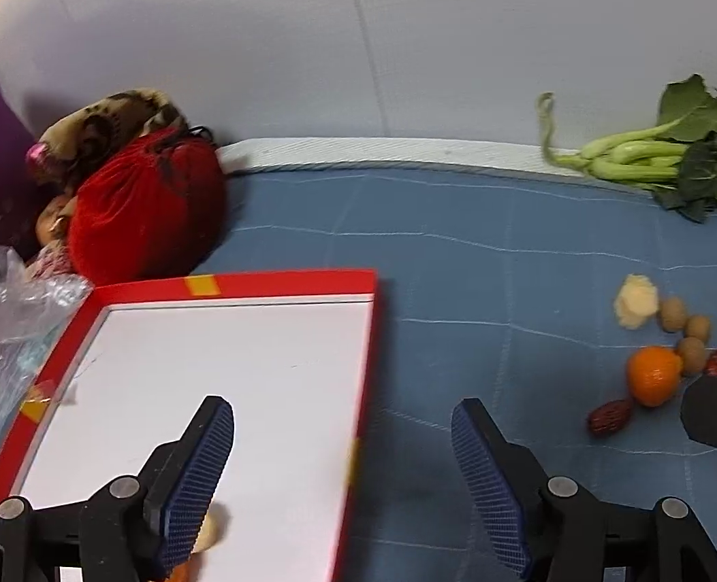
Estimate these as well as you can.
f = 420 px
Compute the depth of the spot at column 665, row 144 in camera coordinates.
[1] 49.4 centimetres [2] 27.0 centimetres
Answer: 2
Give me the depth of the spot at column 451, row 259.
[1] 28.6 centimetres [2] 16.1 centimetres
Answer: 1
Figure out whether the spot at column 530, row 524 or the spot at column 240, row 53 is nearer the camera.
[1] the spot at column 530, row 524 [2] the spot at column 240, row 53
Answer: 1
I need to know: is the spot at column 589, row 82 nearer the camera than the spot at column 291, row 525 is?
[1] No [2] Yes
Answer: 1
